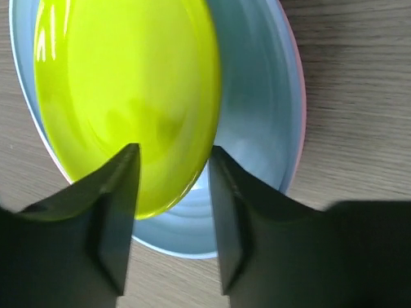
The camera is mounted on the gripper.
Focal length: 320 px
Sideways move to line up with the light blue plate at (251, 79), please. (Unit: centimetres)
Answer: 3.7 cm to the right.
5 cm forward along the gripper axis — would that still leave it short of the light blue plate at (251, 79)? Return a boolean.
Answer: False
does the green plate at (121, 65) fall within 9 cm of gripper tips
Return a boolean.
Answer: True
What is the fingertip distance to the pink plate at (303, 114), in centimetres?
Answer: 6.0 cm.
